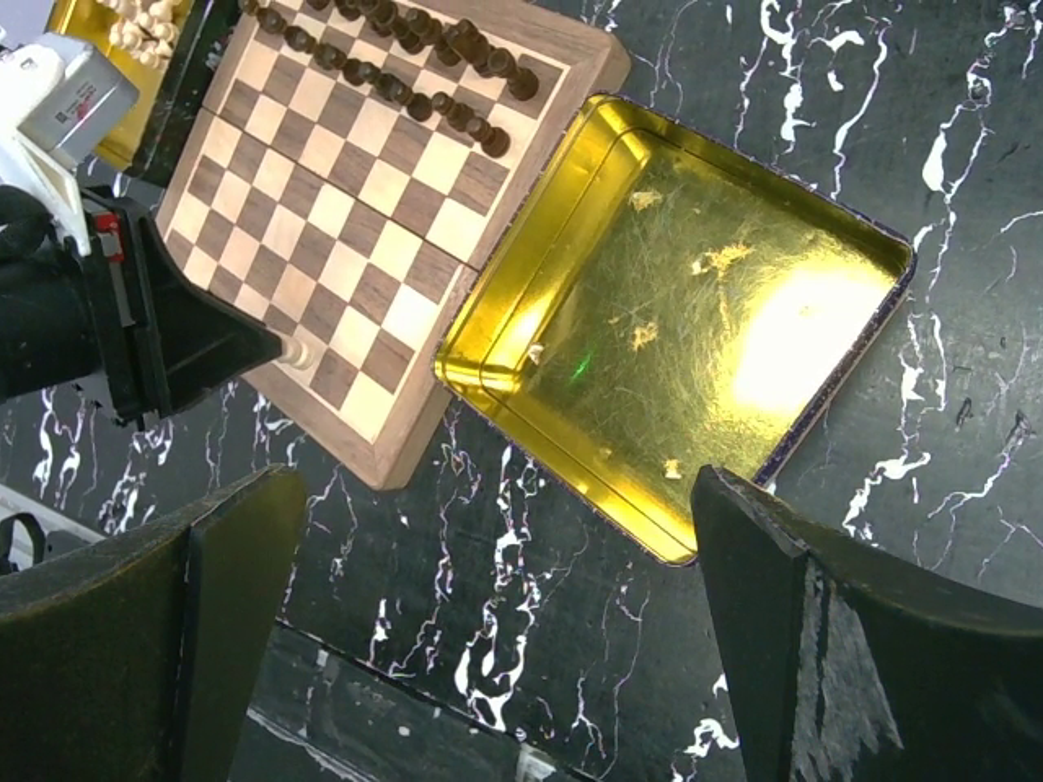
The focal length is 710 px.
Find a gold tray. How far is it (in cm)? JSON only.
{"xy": [688, 292], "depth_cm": 36.3}
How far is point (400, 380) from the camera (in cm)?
41.7
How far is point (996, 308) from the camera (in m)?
0.306
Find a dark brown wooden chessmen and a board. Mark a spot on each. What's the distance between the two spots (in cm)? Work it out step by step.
Dark brown wooden chessmen: at (501, 65), depth ≈ 36.8 cm
Board: at (338, 207), depth ≈ 44.6 cm
Gap across the image ≈ 11.9 cm
Depth gap = 44.6 - 36.8 = 7.8 cm
Total distance = √(gap across the image² + depth gap²) = √(11.9² + 7.8²) = 14.2 cm
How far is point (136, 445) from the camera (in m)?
0.563
